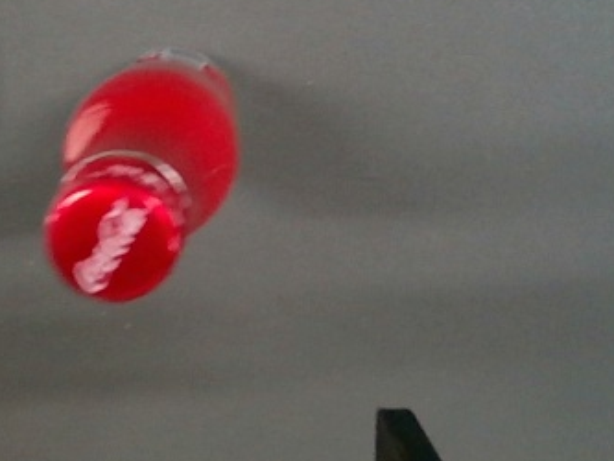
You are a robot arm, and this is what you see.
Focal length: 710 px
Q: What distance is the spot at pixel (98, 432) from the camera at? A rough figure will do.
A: I'd say 14 in.
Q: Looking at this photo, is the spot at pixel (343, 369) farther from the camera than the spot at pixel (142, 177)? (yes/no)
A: Yes.
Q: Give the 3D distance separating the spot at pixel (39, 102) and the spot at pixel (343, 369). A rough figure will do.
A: 8 in or so.
